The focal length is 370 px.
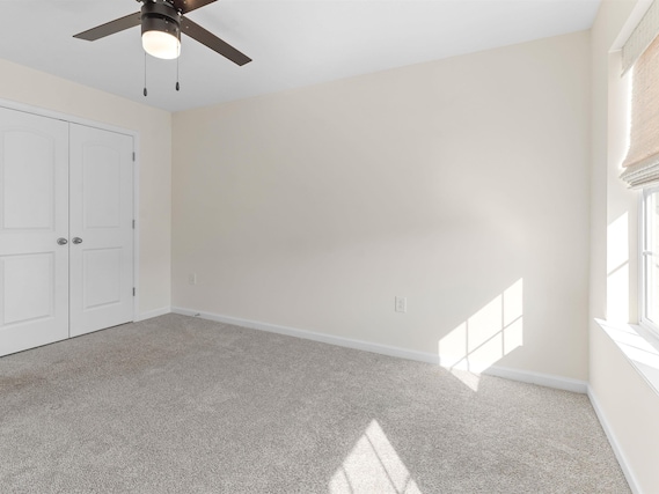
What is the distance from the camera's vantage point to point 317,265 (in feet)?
11.6

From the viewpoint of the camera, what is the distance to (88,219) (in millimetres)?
3600

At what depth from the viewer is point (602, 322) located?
2.12 m

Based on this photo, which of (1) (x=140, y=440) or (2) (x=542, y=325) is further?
(2) (x=542, y=325)

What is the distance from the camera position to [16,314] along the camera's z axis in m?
3.09

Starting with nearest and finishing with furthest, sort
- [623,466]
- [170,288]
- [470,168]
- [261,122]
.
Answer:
[623,466]
[470,168]
[261,122]
[170,288]

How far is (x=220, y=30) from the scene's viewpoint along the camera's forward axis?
8.17ft

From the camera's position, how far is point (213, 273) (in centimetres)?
416

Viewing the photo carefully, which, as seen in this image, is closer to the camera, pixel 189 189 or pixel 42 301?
pixel 42 301

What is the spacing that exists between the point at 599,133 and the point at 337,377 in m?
2.31

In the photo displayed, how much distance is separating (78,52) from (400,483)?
3.63 m

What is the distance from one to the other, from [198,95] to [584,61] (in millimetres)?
3303

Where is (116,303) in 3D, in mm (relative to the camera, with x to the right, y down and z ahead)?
(-2316, 617, 3903)

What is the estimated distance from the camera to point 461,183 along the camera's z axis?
9.46 ft

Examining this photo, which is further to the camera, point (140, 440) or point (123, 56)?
point (123, 56)

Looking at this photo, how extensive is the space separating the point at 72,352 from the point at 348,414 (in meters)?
2.53

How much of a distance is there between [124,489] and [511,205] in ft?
9.26

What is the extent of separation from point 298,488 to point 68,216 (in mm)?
3294

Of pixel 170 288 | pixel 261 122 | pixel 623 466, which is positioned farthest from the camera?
pixel 170 288

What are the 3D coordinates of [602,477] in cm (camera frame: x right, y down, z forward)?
(121, 102, 168)

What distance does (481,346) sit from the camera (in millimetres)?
2854

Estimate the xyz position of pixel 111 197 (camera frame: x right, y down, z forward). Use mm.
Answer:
(-2306, -526, 3802)

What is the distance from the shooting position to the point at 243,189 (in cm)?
392
